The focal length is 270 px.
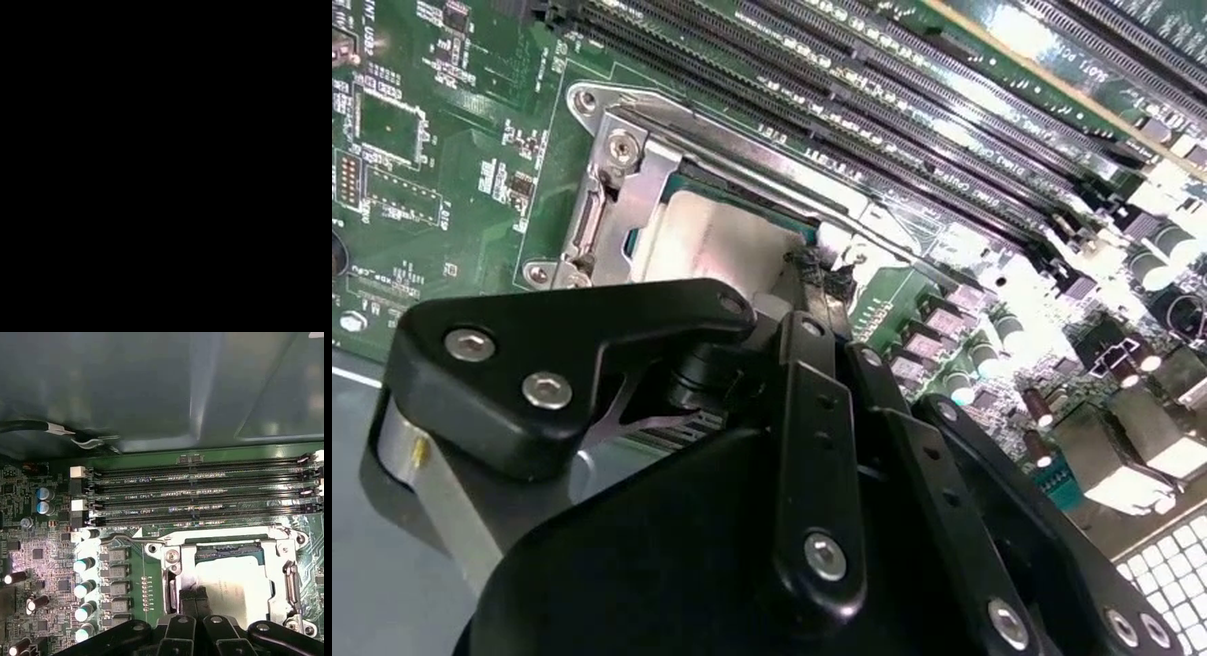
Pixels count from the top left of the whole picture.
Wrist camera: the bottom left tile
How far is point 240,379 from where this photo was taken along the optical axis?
0.316 feet

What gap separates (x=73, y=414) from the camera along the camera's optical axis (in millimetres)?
125

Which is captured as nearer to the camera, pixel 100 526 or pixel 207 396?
pixel 207 396

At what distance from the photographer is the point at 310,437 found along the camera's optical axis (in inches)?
6.53

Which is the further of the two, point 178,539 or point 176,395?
point 178,539

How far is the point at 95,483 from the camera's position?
17.3 centimetres

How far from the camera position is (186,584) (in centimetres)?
16.1

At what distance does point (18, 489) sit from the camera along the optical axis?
183mm

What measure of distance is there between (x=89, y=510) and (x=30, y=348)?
10.1cm

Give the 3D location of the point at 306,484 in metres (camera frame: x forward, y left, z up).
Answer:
(0.162, -0.091, 0.006)

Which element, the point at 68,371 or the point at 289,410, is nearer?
the point at 68,371

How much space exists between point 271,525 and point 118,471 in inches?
4.09

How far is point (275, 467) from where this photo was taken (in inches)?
6.62

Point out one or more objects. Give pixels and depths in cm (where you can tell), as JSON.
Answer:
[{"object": "cpu cover", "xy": [230, 549], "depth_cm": 16.1}, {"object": "black cable", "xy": [25, 425]}]

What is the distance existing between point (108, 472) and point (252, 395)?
102 millimetres

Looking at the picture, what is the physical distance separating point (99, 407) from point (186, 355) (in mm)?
50

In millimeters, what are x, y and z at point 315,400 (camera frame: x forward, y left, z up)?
(115, -68, 42)

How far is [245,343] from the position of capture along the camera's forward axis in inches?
3.02
